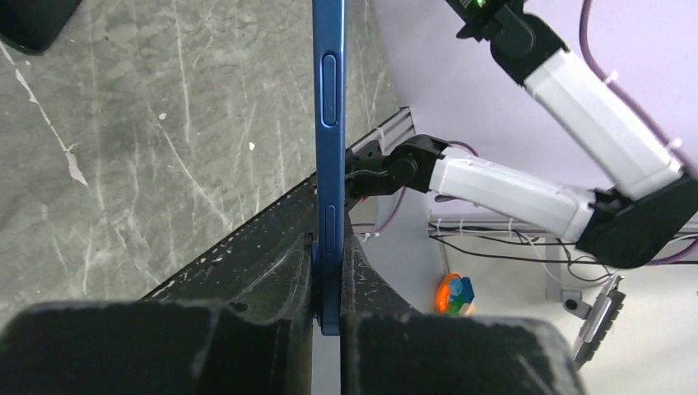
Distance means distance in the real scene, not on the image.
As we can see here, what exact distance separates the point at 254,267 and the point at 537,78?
0.377 metres

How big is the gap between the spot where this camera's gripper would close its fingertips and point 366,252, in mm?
471

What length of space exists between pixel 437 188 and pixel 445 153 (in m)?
0.049

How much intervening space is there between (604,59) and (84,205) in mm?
745

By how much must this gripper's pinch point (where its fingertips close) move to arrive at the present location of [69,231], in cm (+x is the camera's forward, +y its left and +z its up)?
(11.1, 20.0, -0.6)

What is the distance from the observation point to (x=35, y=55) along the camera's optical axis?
0.249 m

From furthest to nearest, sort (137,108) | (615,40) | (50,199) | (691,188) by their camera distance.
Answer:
1. (615,40)
2. (691,188)
3. (137,108)
4. (50,199)

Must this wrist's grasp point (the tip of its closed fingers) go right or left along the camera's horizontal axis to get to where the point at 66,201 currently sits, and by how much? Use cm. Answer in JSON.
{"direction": "left", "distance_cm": 20.2}

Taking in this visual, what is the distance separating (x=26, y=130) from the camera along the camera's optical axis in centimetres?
24.3

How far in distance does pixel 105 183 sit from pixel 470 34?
40.2cm

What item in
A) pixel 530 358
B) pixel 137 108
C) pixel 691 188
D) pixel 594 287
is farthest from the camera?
pixel 594 287

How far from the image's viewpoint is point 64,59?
262 mm

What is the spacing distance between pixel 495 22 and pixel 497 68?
319 mm

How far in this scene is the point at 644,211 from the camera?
14.63 inches

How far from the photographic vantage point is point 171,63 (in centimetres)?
33.3

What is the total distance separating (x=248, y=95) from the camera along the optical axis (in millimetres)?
411

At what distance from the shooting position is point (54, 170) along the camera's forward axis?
0.254 m

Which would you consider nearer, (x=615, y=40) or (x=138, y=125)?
(x=138, y=125)

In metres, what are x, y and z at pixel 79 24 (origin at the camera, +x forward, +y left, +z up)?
(0.271, 0.207, 0.135)

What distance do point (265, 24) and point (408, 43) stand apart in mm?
371

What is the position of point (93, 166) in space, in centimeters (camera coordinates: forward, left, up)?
(27.6, 20.0, 2.6)

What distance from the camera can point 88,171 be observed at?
0.273m

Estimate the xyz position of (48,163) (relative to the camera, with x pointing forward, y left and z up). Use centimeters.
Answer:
(25.2, 21.5, 2.6)

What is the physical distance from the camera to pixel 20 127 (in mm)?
241

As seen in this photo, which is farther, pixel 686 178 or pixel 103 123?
pixel 686 178

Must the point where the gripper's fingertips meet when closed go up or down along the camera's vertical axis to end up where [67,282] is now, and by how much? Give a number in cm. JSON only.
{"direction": "down", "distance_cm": 4.4}
